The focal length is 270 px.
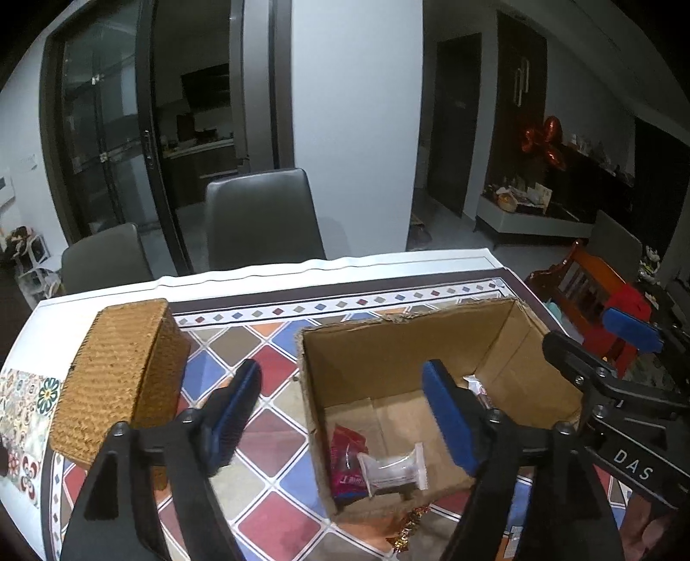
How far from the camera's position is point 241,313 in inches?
17.33

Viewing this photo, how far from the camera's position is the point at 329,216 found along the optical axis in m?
1.301

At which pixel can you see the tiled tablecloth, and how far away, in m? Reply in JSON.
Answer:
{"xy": [268, 435], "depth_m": 0.277}

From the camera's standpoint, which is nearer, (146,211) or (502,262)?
(502,262)

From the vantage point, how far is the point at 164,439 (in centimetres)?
6.0

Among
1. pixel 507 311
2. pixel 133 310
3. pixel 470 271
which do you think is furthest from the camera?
pixel 470 271

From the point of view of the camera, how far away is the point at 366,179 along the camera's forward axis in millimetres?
1210

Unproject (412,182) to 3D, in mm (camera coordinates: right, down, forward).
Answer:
(365, -570, 1250)

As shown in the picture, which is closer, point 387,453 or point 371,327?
point 371,327

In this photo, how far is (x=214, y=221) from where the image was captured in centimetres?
81.6

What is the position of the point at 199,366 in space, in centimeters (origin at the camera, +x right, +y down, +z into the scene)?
(-21.6, 11.0, 35.1)

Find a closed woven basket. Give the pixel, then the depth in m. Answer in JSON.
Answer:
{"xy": [121, 380], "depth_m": 0.216}

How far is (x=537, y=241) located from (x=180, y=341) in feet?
9.770

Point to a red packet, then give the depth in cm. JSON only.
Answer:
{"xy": [345, 457], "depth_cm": 22.4}

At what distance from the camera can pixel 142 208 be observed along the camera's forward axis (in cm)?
220.7

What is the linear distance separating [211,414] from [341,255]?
4.638 feet

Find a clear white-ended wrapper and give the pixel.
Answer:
[395,470]

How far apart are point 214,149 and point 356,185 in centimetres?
238.4

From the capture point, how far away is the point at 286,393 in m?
0.325

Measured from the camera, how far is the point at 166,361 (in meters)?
0.291

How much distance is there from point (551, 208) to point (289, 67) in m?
2.704
